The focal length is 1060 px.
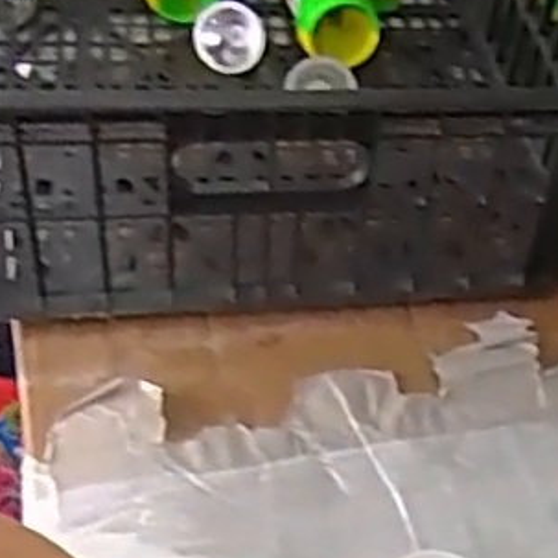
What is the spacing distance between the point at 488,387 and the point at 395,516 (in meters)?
0.090

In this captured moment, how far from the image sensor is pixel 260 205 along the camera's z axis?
50.2cm

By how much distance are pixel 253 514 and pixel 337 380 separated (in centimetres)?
8.9

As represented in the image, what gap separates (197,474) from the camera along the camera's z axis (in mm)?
477

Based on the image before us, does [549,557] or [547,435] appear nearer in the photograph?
[549,557]

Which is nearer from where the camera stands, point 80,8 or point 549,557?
point 549,557

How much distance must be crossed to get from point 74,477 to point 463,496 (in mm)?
172

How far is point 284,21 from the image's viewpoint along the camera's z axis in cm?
70.1

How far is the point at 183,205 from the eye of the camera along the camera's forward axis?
1.633 ft

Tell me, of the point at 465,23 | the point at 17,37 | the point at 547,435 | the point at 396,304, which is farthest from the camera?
the point at 465,23

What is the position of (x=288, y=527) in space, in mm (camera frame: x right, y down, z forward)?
(4, 108, 459)

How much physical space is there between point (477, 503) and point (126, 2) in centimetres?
40.6

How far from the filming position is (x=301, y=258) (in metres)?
0.563

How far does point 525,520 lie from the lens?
0.467m

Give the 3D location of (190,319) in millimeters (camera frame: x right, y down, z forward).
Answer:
(-43, 20, 537)

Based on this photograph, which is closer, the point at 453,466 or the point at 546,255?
the point at 453,466

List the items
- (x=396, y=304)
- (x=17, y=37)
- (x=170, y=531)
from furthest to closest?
(x=17, y=37) > (x=396, y=304) > (x=170, y=531)

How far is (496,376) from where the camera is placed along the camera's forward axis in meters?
0.525

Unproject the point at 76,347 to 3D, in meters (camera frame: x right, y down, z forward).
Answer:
(-0.097, 0.033, 0.528)

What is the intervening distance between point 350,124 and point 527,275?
0.152 m

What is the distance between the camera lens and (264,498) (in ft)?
1.544

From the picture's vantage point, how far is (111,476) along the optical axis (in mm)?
474

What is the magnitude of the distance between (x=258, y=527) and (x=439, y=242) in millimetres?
210
